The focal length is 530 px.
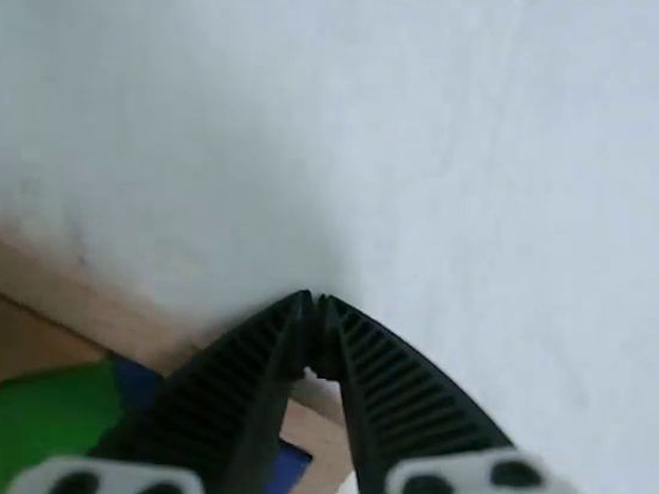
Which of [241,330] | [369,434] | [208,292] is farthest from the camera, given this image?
[208,292]

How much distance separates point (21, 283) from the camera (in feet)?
0.39

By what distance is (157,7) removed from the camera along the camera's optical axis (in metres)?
0.12

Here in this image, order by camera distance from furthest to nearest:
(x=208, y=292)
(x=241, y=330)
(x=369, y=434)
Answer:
(x=208, y=292) → (x=241, y=330) → (x=369, y=434)

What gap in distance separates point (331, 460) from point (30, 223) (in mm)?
95

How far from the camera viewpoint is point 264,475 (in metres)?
0.11

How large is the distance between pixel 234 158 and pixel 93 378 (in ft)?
0.20

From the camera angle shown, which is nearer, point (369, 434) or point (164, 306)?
point (369, 434)

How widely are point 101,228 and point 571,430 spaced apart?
0.14 meters

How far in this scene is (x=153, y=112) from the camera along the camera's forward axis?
0.13 metres

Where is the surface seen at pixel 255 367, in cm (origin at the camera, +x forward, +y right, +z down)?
(10.5, -1.4, 2.3)

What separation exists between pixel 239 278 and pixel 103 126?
4.8 centimetres

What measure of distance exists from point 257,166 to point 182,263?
0.101ft

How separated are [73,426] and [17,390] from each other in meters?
0.02

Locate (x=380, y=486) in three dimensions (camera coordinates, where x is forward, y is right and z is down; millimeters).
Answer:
(79, 7, 35)

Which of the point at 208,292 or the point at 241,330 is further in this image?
the point at 208,292

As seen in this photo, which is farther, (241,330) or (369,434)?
(241,330)

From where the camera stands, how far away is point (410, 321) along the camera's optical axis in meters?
0.14

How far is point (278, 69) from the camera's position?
12.6cm

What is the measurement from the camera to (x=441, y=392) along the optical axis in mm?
96

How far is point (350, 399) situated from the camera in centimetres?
9.9

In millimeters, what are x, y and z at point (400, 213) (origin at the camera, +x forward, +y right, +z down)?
(137, 18, -9)

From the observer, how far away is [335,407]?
0.463 feet
